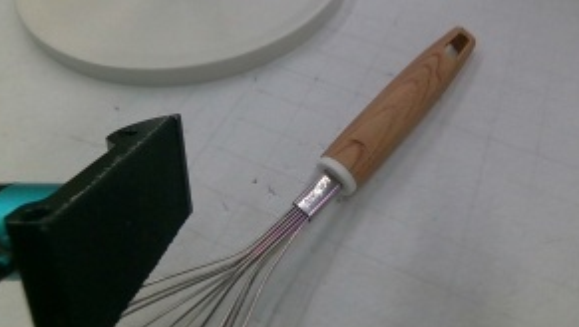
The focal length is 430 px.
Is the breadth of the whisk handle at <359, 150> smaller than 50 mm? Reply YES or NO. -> YES.
